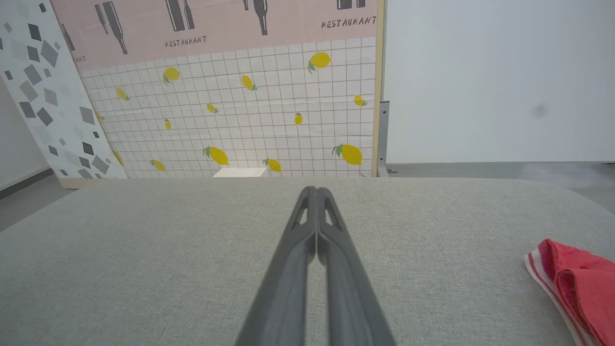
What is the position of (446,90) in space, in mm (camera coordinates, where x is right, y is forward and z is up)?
(560, 946, 330)

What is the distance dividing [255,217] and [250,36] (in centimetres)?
72.2

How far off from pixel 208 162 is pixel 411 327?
106.5 cm

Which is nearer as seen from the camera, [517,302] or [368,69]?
[517,302]

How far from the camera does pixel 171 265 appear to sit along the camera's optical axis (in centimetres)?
29.1

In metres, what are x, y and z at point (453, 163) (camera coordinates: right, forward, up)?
(0.663, 1.076, 0.041)

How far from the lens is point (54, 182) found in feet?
4.994

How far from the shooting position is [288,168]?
1.037 meters

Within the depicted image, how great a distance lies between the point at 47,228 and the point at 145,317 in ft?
1.143

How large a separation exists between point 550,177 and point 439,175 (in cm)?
46.9

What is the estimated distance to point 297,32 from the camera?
2.599ft

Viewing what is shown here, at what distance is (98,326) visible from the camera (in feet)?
0.757

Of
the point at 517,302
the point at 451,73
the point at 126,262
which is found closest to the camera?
the point at 517,302

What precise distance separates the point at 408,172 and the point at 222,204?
955 millimetres

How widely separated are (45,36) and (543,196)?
1708 millimetres

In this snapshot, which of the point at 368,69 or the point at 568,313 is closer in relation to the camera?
the point at 568,313

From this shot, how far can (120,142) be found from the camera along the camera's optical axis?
3.745 ft

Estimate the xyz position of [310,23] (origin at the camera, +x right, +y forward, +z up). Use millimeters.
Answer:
(10, 773, 489)

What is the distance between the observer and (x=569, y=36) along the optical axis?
0.788 meters

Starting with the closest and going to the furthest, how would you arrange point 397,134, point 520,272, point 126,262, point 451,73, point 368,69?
1. point 520,272
2. point 126,262
3. point 368,69
4. point 451,73
5. point 397,134

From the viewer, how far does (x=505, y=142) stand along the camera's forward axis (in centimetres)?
99.5

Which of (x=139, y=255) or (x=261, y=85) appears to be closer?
(x=139, y=255)

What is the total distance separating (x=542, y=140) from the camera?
0.964 m
